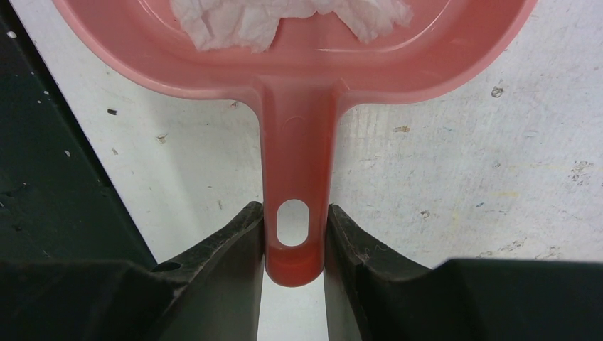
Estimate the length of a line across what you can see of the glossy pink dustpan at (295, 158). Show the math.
Real span ≈ 10.8 cm
Edges: (295, 19), (295, 285)
Span in the image = 285 - 19 = 266 px
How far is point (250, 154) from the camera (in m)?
0.156
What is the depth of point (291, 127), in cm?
10.5
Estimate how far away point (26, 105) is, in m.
0.139
